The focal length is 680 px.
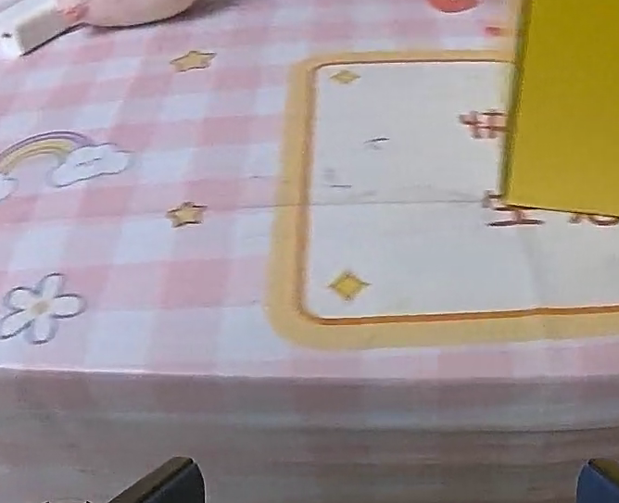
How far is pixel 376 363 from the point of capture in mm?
245

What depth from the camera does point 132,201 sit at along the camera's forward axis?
0.32 m

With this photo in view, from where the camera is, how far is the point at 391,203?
0.30m

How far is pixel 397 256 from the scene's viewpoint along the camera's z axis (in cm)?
28.2

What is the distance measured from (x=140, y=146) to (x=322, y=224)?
117 mm

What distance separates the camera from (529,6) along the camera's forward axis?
0.23 meters

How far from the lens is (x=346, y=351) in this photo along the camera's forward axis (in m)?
0.25

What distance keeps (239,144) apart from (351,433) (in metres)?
0.16

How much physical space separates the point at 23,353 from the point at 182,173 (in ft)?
0.39

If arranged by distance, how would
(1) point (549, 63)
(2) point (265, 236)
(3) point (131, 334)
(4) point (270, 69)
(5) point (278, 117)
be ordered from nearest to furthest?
(1) point (549, 63)
(3) point (131, 334)
(2) point (265, 236)
(5) point (278, 117)
(4) point (270, 69)

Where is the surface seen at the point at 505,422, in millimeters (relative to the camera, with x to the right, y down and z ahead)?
(73, 64, 249)

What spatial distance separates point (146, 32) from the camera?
452 mm

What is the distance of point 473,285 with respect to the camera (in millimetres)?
267

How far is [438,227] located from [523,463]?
0.345 feet

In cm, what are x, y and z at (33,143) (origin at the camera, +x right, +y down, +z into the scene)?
(-15.7, -6.3, 36.9)

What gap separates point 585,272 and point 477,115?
0.384ft

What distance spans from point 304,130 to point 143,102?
0.335 ft

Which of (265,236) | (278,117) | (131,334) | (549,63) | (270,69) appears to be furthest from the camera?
(270,69)

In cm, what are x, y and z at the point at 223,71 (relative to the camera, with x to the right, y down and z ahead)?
(-5.2, -10.6, 40.1)

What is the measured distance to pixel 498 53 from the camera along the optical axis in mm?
395

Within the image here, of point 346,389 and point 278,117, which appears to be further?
point 278,117

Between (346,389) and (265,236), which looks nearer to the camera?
(346,389)

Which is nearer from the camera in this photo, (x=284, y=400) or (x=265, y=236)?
(x=284, y=400)
